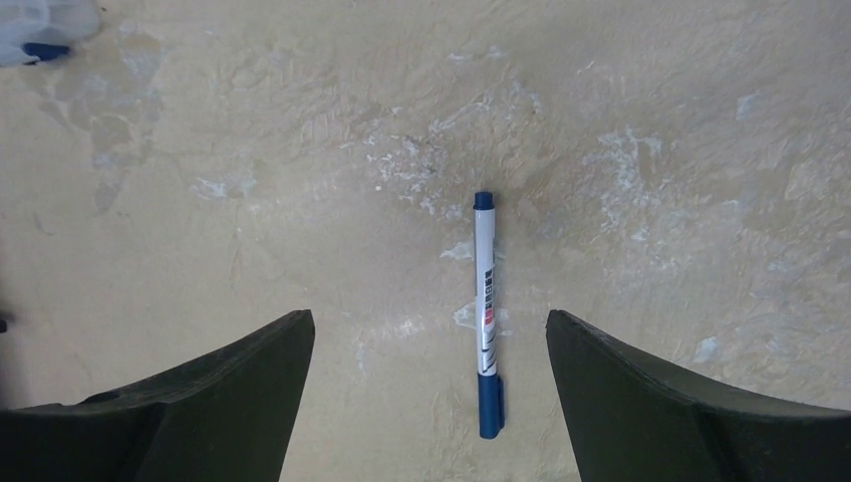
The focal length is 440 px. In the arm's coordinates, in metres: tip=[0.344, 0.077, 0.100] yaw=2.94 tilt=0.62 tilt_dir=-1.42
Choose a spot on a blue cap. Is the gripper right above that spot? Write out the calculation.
Blue cap: pixel (492, 406)
Where the gripper would land: (469, 258)
Offset right in the picture ≈ 0.015 m
Offset up in the picture ≈ -0.084 m
Picture right, in the arm's axes = (cos(yaw), sin(yaw)) = (cos(2.94), sin(2.94)) = (-0.980, 0.200)
Picture up, in the arm's axes = (-sin(yaw), cos(yaw)) = (-0.200, -0.980)
Move = offset right × picture right + offset up × picture up = 0.015 × (-0.980, 0.200) + (-0.084) × (-0.200, -0.980) = (0.002, 0.085) m
Target = tip + move = (0.344, 0.077) + (0.002, 0.085) = (0.346, 0.162) m
Distance to move = √(0.002² + 0.085²) = 0.085 m
Lined up (within 0.02 m)? 0.085 ≥ 0.02, so no
